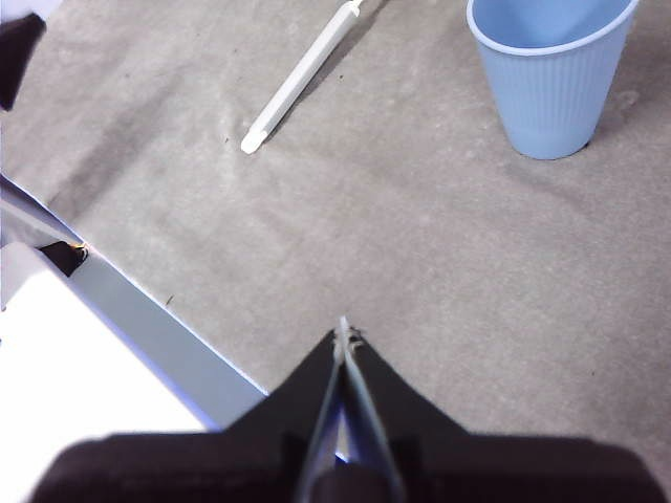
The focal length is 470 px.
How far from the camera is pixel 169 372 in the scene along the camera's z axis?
36.9 centimetres

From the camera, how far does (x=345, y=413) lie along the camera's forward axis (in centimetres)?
11.7

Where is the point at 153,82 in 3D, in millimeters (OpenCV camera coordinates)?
(-208, -184, 520)

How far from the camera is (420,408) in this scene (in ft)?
0.289

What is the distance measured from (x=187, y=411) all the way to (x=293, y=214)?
0.538ft

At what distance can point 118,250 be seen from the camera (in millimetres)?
427

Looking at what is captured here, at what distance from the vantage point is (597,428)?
0.245 metres

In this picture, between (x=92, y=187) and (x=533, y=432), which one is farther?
(x=92, y=187)

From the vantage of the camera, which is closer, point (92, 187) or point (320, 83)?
point (320, 83)

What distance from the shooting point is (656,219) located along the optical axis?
277 mm

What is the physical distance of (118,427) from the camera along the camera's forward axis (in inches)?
13.65

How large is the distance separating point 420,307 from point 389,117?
164 millimetres

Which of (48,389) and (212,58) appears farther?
(212,58)

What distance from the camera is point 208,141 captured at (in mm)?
447

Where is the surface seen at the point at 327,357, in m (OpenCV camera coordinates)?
(-0.004, 0.025, 0.110)

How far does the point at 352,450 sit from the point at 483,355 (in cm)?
19.0

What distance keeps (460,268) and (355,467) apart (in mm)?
251

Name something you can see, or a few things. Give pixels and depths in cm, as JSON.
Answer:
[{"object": "cup", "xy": [550, 73], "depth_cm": 22.9}, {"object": "brush handle", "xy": [299, 79], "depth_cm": 42.5}]
